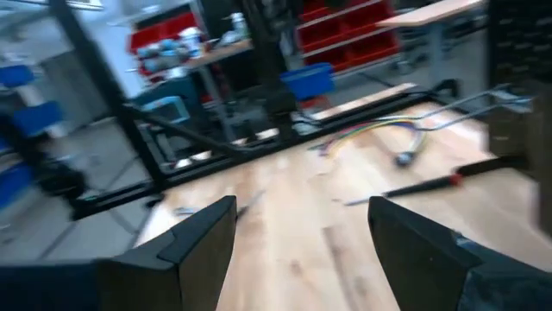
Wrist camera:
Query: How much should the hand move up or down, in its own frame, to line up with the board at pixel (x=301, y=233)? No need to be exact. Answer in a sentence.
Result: For the arm to point straight at the board at pixel (x=301, y=233), its up/down shift in the gripper's own frame is 0.21 metres down.
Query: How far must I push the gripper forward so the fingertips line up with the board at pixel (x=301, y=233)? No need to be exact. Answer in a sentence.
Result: Along the gripper's pointing direction, the board at pixel (x=301, y=233) lies ahead of the fingertips by 0.27 metres.
